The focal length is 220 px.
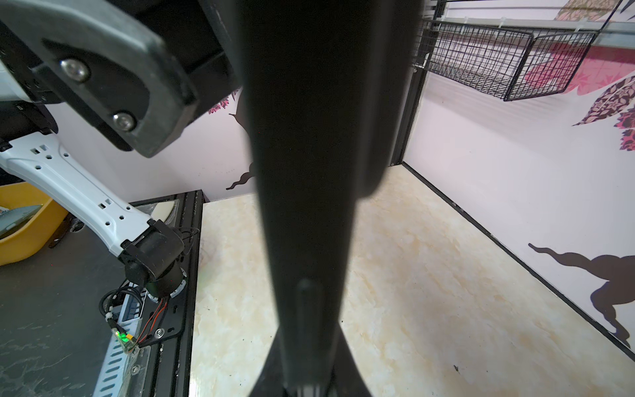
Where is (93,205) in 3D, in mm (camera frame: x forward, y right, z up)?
(337, -326, -25)

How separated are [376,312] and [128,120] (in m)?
0.463

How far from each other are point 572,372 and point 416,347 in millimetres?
240

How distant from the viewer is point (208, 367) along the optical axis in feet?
1.174

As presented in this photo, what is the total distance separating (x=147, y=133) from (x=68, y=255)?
2.185 ft

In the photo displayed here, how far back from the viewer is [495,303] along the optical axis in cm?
43.9

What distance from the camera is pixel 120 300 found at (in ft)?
1.430

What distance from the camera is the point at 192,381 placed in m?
0.344

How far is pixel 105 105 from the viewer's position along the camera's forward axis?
0.293 ft

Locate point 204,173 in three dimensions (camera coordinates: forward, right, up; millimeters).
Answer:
(694, -325, 44)

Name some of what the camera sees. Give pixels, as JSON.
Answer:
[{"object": "wire basket", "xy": [508, 58]}]

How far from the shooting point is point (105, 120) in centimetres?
9.4

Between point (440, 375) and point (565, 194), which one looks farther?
point (565, 194)

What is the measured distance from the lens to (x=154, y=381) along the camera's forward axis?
0.344 meters

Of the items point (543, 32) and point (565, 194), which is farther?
point (565, 194)

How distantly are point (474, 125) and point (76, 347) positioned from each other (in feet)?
3.177

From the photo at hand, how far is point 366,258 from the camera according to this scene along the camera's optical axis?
517 mm
